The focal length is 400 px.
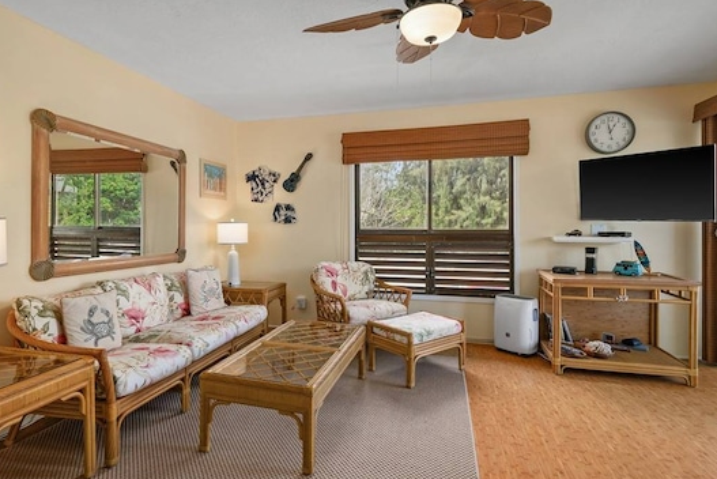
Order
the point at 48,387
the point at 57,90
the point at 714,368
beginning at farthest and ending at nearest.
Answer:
1. the point at 714,368
2. the point at 57,90
3. the point at 48,387

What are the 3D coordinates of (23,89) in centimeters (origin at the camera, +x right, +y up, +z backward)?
(-206, 92, -236)

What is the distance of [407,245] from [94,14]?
330 centimetres

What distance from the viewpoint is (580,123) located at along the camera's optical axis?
13.1 ft

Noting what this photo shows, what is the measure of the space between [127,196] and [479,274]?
11.2 feet

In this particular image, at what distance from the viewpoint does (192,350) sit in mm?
2587

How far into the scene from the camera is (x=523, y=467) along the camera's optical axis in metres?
2.10

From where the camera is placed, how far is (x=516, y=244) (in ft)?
13.6

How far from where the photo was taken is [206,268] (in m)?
3.67

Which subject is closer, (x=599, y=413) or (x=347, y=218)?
(x=599, y=413)

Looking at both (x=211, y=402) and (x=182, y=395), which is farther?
(x=182, y=395)

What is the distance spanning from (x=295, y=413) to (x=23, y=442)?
1.64 metres

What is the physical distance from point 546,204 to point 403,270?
156 cm

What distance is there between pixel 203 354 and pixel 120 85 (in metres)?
2.21

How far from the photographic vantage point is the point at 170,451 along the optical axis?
6.99ft

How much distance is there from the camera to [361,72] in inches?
133

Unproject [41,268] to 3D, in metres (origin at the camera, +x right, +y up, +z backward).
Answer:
(-2.02, -0.19, -2.45)

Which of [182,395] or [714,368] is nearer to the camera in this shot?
[182,395]

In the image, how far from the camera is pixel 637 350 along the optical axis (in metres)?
3.62

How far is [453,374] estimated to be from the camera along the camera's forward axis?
3370 mm

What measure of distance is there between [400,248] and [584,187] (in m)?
1.81

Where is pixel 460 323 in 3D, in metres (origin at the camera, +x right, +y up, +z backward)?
(0.86, -0.72, -3.49)

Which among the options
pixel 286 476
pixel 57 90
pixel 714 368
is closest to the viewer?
pixel 286 476
